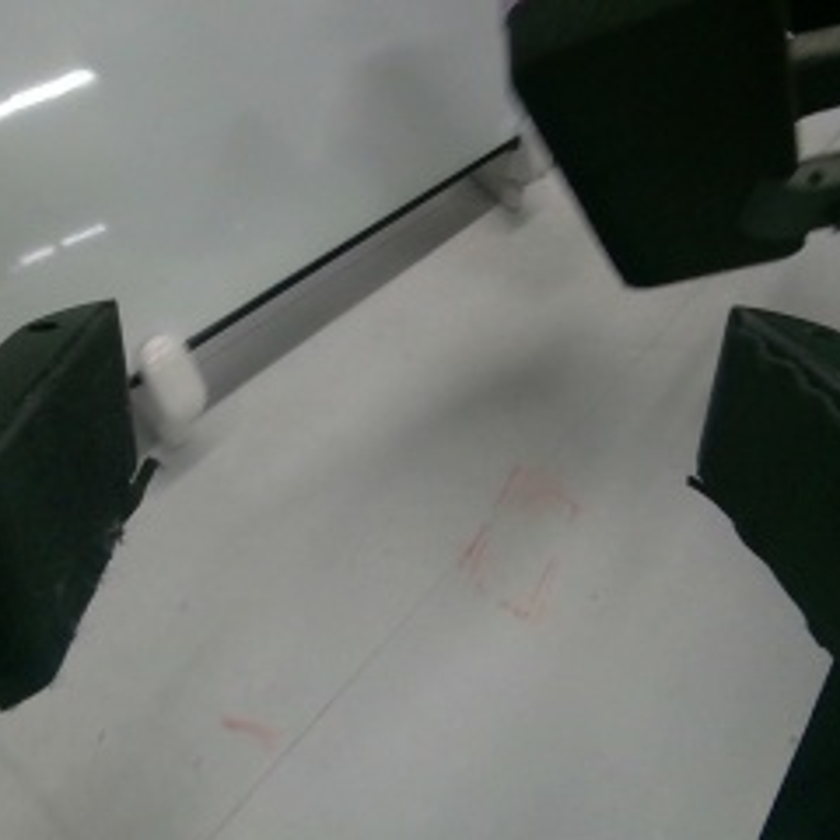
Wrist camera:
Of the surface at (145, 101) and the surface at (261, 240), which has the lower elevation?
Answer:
the surface at (261, 240)
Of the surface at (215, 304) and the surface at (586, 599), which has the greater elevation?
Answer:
the surface at (215, 304)
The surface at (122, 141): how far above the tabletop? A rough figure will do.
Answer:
7 centimetres
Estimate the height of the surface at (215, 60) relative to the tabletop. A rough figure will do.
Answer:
7 centimetres
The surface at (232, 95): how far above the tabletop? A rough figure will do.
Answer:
7 centimetres
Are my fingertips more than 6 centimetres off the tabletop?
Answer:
yes
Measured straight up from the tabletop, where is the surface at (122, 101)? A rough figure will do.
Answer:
7 centimetres
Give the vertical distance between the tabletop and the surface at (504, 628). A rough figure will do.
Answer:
0 centimetres
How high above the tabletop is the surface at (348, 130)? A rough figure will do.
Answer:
5 centimetres
